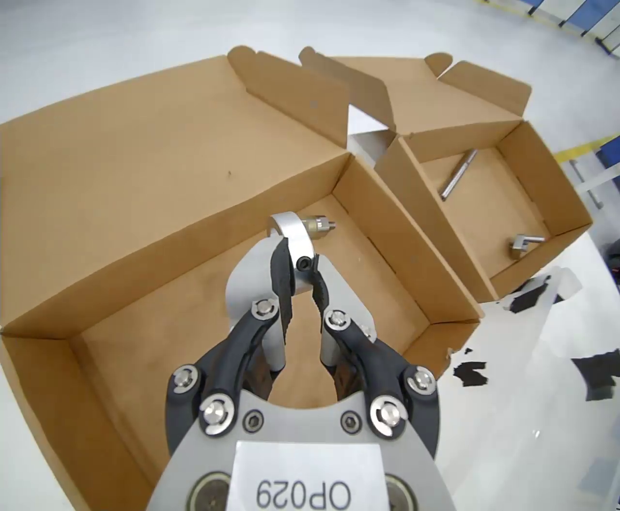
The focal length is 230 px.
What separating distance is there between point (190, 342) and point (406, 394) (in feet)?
0.616

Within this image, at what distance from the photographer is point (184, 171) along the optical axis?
211 mm

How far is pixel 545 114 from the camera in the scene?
1.927 m

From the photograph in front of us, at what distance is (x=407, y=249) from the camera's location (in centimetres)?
24.5

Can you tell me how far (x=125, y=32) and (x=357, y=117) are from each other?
1.672 metres

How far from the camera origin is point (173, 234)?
17.4cm

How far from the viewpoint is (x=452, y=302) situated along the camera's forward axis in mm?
232

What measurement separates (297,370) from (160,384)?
0.383 ft

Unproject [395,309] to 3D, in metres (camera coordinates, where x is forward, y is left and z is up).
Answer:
(0.264, -0.108, -0.056)

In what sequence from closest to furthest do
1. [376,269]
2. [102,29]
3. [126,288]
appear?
[126,288]
[376,269]
[102,29]

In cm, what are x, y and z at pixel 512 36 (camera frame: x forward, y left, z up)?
(239.9, -255.6, 271.1)

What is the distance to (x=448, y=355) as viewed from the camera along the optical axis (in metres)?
0.200

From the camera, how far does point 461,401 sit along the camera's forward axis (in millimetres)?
249

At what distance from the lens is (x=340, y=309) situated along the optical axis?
0.095 m

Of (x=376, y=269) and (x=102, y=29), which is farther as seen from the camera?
(x=102, y=29)

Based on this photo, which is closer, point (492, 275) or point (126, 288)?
point (126, 288)

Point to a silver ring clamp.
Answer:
(290,232)

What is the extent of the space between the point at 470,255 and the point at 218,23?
6.296 feet

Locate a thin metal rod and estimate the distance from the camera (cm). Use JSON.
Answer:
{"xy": [457, 174], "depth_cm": 35.4}
